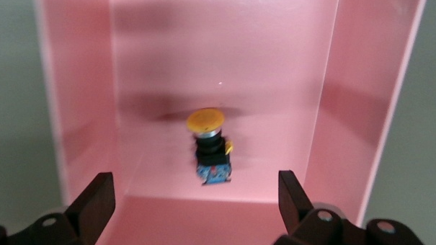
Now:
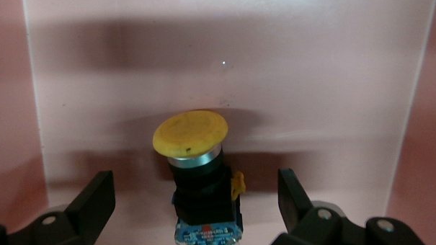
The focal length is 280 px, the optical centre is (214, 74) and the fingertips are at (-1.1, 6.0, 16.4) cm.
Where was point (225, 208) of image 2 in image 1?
[222, 157]
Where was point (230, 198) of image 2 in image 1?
[224, 153]
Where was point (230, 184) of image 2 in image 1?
[225, 146]
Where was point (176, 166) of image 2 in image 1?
[198, 137]
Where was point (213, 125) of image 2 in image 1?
[217, 116]
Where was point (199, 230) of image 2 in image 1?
[210, 169]
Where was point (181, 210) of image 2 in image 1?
[200, 159]
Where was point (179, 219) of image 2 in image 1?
[199, 163]
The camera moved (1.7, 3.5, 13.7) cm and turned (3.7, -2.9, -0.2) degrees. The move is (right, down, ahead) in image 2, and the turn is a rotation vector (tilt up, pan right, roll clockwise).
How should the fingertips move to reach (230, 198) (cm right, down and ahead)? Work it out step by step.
In image 1: (224, 153)
Lens distortion: small
Without the rotation = (224, 153) rotated by (-3.7, 2.9, 0.2) degrees = (238, 173)
Disparity in y = 173 - 198 = -25 px
Pixels from centre = 173 - 74 = 99 px
Depth = (focal length × move down - pixels from centre × move ahead) / disparity = (280 × 3.5 - 99 × 13.7) / (-25) = (980 - 1356.3) / (-25) = -376.3 / (-25) = 15.1 cm
Right of the camera = (x - centre x) × depth / focal length = (230 - 214) × 15.1 / 280 = 0.9 cm
Down from the camera = (y - centre y) × depth / focal length = (198 - 74) × 15.1 / 280 = 6.7 cm
From the fingertips = (right, down, depth) - fingertips = (0.9, 6.7, 15.1) - (-1.1, 6.0, 16.4) = (2.0, 0.7, -1.3) cm
Between the fingers? yes
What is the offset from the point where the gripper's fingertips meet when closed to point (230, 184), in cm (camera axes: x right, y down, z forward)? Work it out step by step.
In image 1: (225, 146)
Lens distortion: small
Without the rotation = (225, 146) rotated by (-3.7, 2.9, 0.2) degrees = (239, 166)
Disparity in y = 166 - 184 = -18 px
Pixels from centre = 166 - 74 = 92 px
Depth = (focal length × move down - pixels from centre × move ahead) / disparity = (280 × 3.5 - 92 × 13.7) / (-18) = (980 - 1260.4) / (-18) = -280.4 / (-18) = 15.6 cm
Right of the camera = (x - centre x) × depth / focal length = (230 - 214) × 15.6 / 280 = 0.9 cm
Down from the camera = (y - centre y) × depth / focal length = (184 - 74) × 15.6 / 280 = 6.1 cm
From the fingertips = (right, down, depth) - fingertips = (0.9, 6.1, 15.6) - (-1.1, 6.0, 16.4) = (2.0, 0.1, -0.8) cm
Between the fingers? yes
